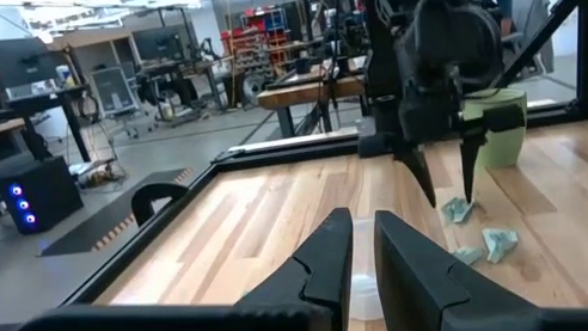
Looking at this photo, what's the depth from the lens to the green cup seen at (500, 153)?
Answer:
~54.4 cm
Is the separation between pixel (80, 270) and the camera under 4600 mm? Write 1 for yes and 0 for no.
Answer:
1
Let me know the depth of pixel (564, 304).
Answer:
~29.6 cm
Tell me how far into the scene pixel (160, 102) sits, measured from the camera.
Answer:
~510.8 cm
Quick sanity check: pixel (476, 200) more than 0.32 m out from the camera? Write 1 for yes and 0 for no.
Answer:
1
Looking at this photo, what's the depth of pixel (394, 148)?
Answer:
~45.8 cm
